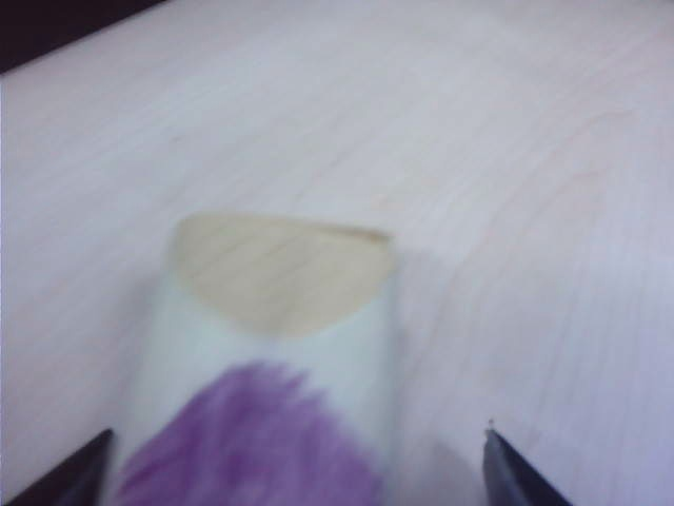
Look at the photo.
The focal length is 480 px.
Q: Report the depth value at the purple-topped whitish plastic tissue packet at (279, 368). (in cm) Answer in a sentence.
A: The purple-topped whitish plastic tissue packet at (279, 368) sits 8cm from the camera.
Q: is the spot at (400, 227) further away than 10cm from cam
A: Yes.
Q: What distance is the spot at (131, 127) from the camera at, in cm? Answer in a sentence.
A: The spot at (131, 127) has a depth from the camera of 18cm.
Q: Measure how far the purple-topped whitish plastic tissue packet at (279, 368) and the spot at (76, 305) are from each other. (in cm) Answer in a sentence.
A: From the purple-topped whitish plastic tissue packet at (279, 368) to the spot at (76, 305) it is 7cm.
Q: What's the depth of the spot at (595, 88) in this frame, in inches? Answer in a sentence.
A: The z-distance from the camera to the spot at (595, 88) is 8in.
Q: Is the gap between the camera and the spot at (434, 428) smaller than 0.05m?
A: No.
